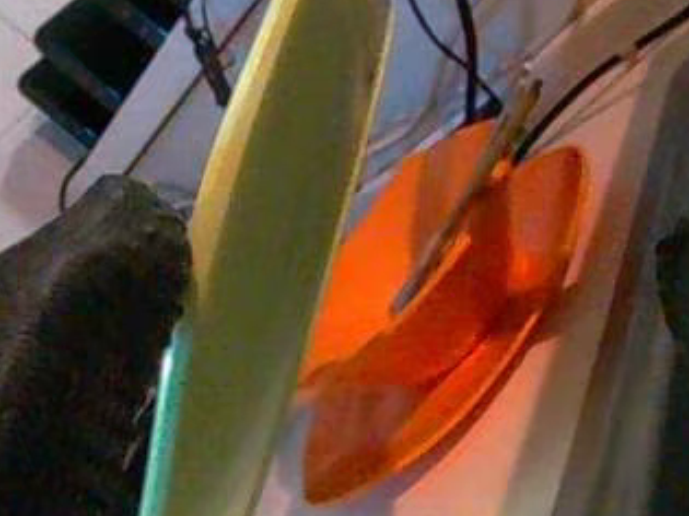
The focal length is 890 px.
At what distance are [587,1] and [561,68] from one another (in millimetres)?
47

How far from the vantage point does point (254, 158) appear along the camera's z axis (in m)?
0.110

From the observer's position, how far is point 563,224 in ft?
1.351

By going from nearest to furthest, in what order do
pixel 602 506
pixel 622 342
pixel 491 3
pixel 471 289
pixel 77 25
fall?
1. pixel 602 506
2. pixel 622 342
3. pixel 471 289
4. pixel 491 3
5. pixel 77 25

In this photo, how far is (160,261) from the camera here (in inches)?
3.51

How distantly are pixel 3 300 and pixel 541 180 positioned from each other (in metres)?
0.383

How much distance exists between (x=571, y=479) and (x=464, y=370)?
12.1cm

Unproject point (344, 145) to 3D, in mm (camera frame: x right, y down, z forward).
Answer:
(0, -19, 143)

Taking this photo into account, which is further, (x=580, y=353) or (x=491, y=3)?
(x=491, y=3)

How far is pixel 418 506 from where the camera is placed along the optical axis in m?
0.390

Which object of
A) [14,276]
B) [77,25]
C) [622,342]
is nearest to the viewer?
[14,276]

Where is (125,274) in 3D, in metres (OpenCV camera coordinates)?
(-0.020, 0.001, 0.082)

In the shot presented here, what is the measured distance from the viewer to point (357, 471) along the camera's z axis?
44.1 cm

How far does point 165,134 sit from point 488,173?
0.481 metres

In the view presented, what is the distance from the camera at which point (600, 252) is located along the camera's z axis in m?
0.394

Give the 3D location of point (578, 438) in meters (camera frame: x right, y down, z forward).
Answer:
(0.084, 0.064, 0.319)

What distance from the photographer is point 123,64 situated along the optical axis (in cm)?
81.9

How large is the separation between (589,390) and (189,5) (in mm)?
435

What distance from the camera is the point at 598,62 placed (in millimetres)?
522

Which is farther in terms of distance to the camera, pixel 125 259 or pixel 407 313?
pixel 407 313

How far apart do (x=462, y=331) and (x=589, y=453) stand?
0.370 ft

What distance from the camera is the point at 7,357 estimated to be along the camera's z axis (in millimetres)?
67

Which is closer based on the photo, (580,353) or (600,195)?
(580,353)
